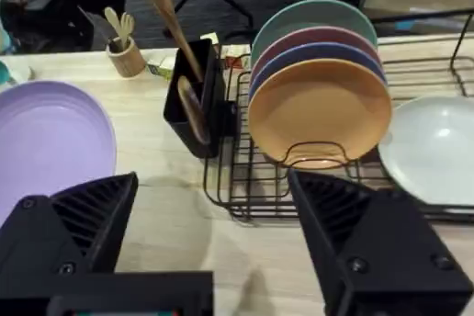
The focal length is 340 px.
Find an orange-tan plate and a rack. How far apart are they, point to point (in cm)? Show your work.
Orange-tan plate: pixel (319, 109), depth ≈ 44.0 cm
Rack: pixel (461, 210), depth ≈ 40.2 cm
Difference in the image plane ≈ 20.2 cm
Depth difference = 44.0 - 40.2 = 3.8 cm
Straight-line distance = sqrt(difference in the image plane^2 + depth difference^2) = sqrt(20.2^2 + 3.8^2) = 20.6 cm
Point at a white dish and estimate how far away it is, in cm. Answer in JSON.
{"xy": [443, 145], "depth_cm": 45.3}
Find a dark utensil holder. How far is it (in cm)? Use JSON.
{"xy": [196, 106], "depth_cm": 30.2}
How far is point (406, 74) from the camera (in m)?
0.54
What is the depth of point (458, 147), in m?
0.45
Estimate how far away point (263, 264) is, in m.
0.44
